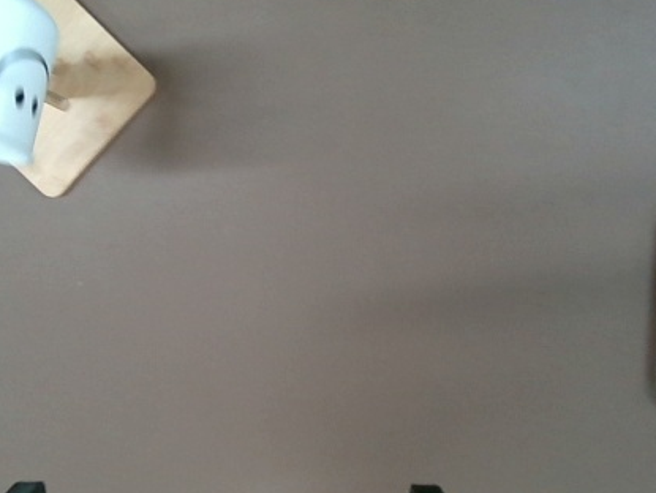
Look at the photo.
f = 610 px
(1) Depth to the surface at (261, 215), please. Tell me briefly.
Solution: The depth of the surface at (261, 215) is 61 cm.
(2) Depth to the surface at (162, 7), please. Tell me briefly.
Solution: The depth of the surface at (162, 7) is 59 cm.
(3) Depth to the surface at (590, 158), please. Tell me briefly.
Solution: The depth of the surface at (590, 158) is 62 cm.
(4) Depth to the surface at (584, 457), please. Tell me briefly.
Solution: The depth of the surface at (584, 457) is 66 cm.
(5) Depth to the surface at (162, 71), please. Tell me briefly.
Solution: The depth of the surface at (162, 71) is 59 cm.
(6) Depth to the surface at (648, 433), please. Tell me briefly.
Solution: The depth of the surface at (648, 433) is 66 cm.
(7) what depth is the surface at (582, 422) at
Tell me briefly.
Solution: The surface at (582, 422) sits 65 cm from the camera.
